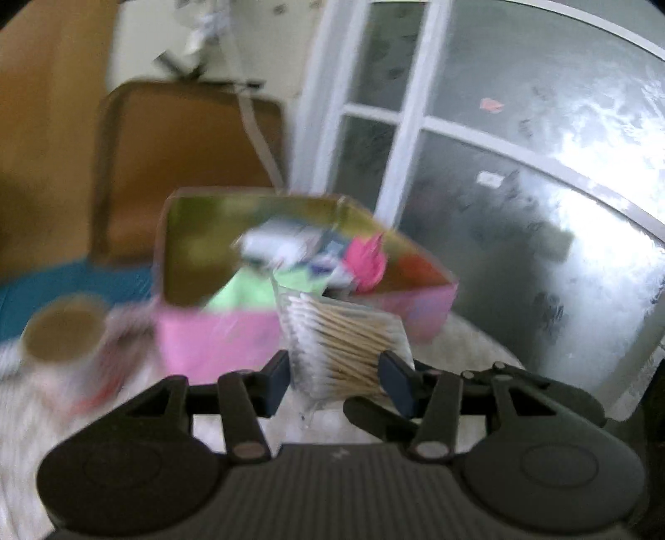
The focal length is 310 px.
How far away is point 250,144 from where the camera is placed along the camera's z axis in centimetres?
50.9

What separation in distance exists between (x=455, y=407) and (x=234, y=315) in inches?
6.59

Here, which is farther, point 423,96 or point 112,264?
point 423,96

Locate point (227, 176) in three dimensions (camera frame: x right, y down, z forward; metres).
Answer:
(-0.205, -0.188, 0.503)

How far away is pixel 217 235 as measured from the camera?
1.478 ft

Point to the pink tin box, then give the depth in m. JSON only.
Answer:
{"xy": [216, 340], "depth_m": 0.207}

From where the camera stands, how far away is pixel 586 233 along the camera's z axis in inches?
12.91

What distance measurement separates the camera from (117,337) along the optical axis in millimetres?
231

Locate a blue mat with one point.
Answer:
[50,290]

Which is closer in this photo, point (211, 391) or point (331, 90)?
point (211, 391)

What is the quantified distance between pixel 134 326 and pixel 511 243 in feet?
1.634

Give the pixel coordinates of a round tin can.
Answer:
(62, 332)

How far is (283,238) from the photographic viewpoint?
39.7 centimetres

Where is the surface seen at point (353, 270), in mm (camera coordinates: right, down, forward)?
(15, -13, 373)

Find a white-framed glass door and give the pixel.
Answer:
(519,145)

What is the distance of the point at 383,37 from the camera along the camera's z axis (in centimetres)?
46.5

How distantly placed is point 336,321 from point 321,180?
22.39 inches

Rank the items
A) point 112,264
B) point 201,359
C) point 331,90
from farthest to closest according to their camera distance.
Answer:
point 331,90
point 112,264
point 201,359

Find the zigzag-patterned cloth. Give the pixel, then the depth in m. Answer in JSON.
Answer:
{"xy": [469, 344], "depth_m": 0.348}

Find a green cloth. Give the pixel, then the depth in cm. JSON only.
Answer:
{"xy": [245, 290], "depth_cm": 27.5}

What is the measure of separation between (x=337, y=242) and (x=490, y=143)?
27.8 centimetres

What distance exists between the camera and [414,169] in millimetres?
489

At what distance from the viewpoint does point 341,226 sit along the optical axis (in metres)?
0.554
